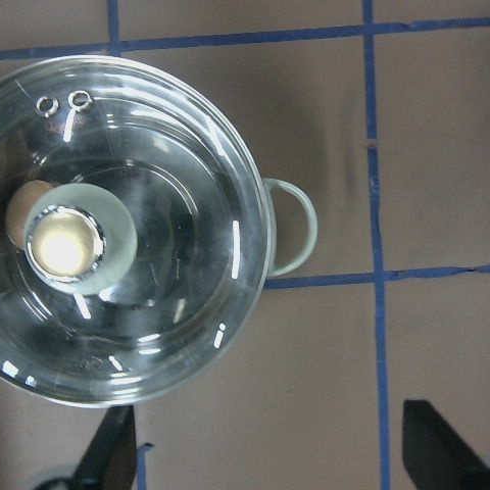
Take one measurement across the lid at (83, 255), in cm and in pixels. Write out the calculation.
Physical size: about 24.0 cm
Opposite edges: (25, 387), (165, 73)
Size in the image = sqrt((165 - 25)^2 + (387 - 73)^2) = 344 px
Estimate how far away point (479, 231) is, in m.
0.46
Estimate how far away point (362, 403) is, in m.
0.47
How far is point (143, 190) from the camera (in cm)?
41.8
